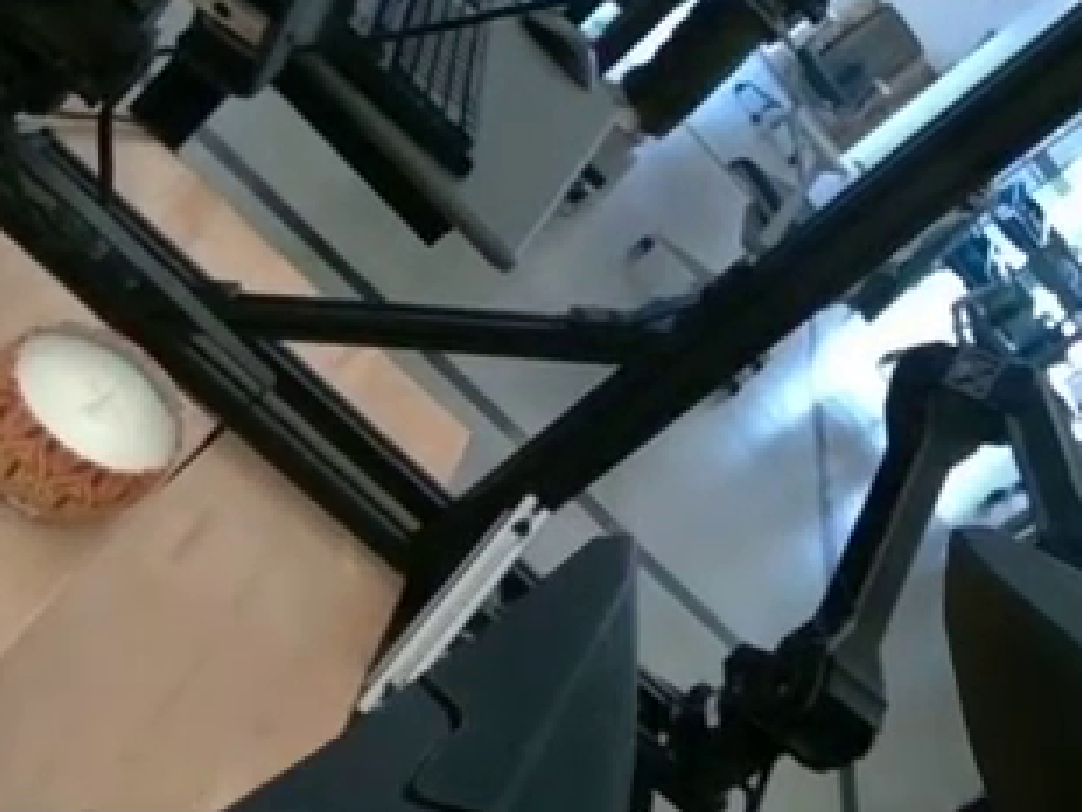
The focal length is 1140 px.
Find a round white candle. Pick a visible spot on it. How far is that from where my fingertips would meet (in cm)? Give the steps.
Where the fingertips would meet: pixel (782, 569), depth ≈ 11.0 cm
Round white candle: pixel (89, 393), depth ≈ 36.1 cm
Forward = object depth - fingertip depth = 36.1 - 11.0 = 25.1 cm
Right of the fingertips ≈ -19.8 cm
Down from the fingertips ≈ -1.2 cm
Total distance = sqrt(forward^2 + right^2 + down^2) = sqrt(25.1^2 + (-19.8)^2 + (-1.2)^2) = 32.0 cm
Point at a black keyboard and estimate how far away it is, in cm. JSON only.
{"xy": [414, 75], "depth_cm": 92.8}
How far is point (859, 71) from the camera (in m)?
4.375
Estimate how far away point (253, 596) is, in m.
0.612
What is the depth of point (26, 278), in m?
0.414
